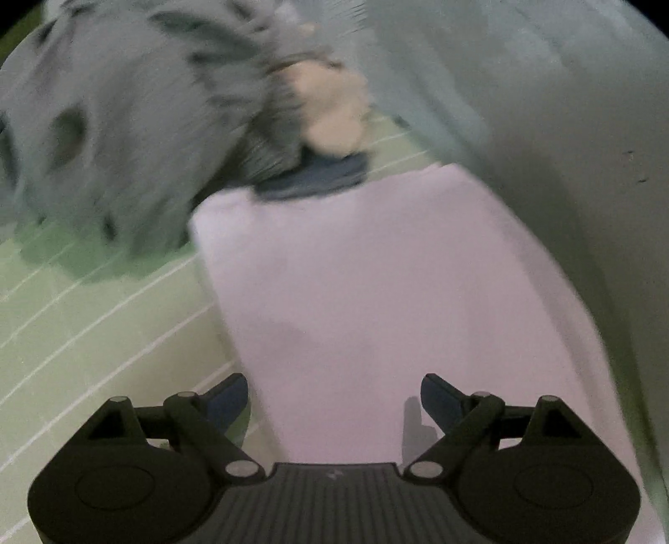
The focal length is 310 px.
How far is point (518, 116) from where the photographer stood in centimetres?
20.3

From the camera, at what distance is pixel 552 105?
0.171m

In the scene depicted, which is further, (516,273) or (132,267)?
(516,273)

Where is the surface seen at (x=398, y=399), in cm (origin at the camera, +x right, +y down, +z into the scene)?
(4.5, 7.0, 20.9)

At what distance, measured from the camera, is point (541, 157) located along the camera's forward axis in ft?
0.678

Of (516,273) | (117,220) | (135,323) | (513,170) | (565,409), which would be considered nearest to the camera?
(565,409)

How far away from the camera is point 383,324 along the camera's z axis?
9.22 inches

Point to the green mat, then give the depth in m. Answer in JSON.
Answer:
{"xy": [84, 334], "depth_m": 0.162}

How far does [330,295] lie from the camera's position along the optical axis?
23.3cm

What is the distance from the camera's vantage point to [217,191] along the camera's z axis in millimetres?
211

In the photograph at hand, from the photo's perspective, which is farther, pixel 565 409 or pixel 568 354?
pixel 568 354

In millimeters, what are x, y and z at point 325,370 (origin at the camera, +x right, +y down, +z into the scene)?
(-6, 47, 204)

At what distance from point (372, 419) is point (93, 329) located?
202 millimetres

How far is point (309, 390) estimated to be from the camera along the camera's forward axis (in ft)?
0.638

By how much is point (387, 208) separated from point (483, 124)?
0.131 metres

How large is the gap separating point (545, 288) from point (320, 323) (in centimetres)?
23.6

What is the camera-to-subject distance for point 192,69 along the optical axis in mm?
156

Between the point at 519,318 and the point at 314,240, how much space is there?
22.1cm
